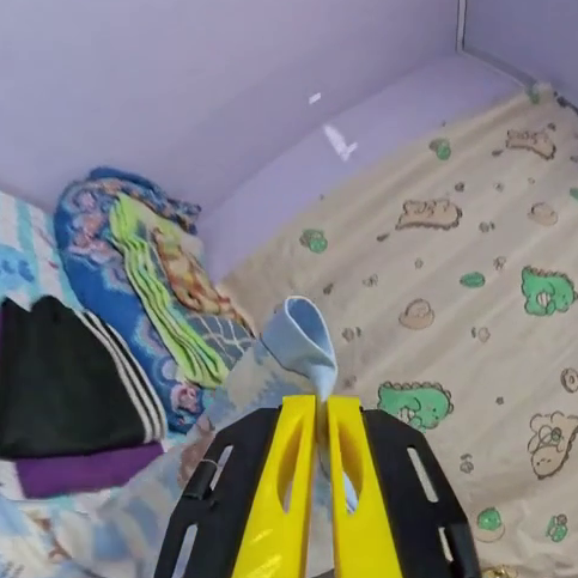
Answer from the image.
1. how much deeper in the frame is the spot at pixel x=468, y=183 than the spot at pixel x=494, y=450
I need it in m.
0.42
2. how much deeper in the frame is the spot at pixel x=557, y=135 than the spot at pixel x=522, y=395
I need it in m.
0.35
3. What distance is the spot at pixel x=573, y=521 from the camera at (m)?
0.81
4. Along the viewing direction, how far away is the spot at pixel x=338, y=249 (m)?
1.53
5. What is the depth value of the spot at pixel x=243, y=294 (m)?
1.58
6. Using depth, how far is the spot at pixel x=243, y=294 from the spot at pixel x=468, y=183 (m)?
1.17
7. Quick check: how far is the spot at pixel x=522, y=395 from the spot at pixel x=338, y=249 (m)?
1.00
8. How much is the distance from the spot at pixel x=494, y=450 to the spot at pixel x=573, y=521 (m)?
0.51
